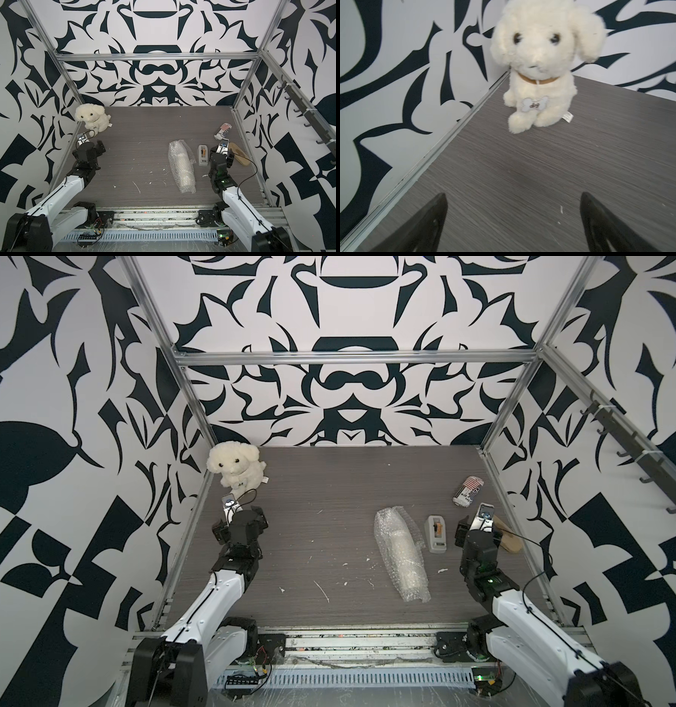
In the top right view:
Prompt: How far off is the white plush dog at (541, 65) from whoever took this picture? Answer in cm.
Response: It's about 19.8 cm away.

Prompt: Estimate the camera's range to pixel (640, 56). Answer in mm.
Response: Estimated at 358 mm.

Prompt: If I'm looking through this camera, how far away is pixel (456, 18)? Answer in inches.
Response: Pixel (456, 18) sits about 11.6 in away.

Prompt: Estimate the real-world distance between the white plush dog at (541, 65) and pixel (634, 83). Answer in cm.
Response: 37.3 cm or so.

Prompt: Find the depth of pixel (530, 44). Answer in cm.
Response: I'd estimate 19.1 cm.

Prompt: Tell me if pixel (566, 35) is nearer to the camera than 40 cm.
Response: Yes

